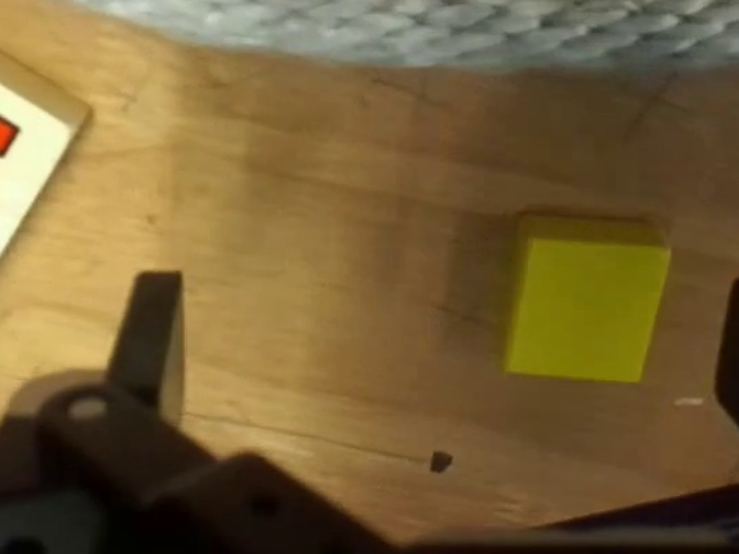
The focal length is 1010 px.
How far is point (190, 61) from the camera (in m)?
0.193
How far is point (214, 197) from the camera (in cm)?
20.6
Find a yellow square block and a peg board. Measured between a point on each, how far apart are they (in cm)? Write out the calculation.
Yellow square block: pixel (588, 302), depth ≈ 19.4 cm
Peg board: pixel (24, 157), depth ≈ 19.2 cm
Gap in the image plane ≈ 11.1 cm
Depth gap = 19.4 − 19.2 = 0.2 cm
Straight-line distance = √(gap in the image plane² + depth gap²) = √(11.1² + 0.2²) = 11.1 cm
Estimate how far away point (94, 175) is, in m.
0.206
